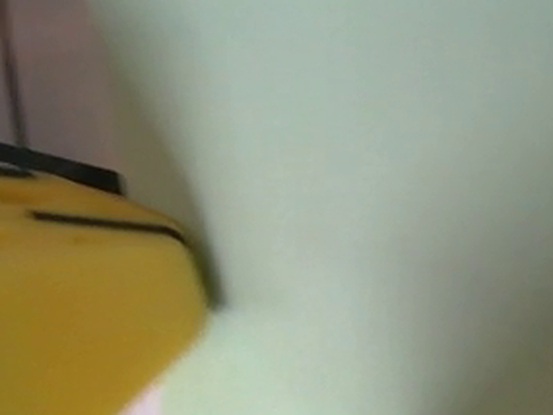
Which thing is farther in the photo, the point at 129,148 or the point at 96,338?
the point at 129,148

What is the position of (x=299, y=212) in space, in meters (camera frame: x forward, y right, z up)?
(0.098, 0.003, -0.001)

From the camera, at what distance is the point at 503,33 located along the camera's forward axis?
0.071 meters

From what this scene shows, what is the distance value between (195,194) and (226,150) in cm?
1.1

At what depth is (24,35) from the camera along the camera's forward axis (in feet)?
0.482

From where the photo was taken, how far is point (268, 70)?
98 mm

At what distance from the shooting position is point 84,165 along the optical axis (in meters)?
0.140

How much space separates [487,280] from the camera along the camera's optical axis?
78 mm

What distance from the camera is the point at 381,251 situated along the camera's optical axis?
0.089 m

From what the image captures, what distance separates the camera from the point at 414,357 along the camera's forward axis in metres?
0.088

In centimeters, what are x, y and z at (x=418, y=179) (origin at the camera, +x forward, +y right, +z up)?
(8.2, 1.5, 0.3)

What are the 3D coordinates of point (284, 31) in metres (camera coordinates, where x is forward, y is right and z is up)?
(0.094, 0.001, 0.021)

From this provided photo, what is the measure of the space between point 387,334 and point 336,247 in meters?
0.012

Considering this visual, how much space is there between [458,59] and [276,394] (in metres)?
0.057

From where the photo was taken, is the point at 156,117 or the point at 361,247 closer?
the point at 361,247

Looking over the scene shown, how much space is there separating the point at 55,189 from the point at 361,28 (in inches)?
2.74

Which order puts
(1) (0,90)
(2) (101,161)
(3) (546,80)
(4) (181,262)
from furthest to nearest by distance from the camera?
(1) (0,90) > (2) (101,161) > (4) (181,262) > (3) (546,80)

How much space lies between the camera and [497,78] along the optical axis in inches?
2.85

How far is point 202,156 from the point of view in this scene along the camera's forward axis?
11.2 centimetres

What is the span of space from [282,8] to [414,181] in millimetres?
27

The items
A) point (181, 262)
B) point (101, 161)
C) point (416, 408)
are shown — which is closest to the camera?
point (416, 408)

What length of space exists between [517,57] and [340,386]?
0.049 m

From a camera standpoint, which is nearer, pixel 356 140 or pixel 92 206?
pixel 356 140
